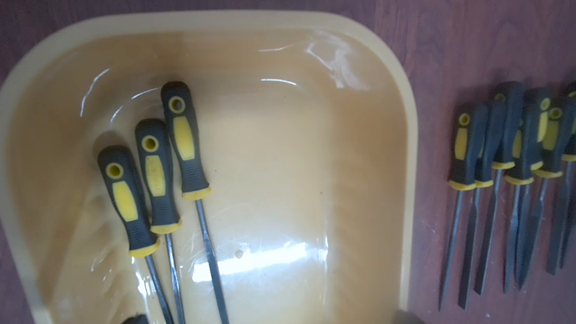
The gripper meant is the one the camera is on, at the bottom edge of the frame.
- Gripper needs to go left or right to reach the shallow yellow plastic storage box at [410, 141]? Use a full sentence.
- To reach the shallow yellow plastic storage box at [410, 141], the hand has to go right.
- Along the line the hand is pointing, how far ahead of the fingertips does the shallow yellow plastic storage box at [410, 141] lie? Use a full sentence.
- The fingertips would come level with the shallow yellow plastic storage box at [410, 141] after a forward move of 4.8 centimeters.
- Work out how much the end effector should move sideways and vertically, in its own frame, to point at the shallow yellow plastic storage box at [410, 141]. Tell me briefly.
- Shift 6.0 centimeters to the right and 4.5 centimeters up.
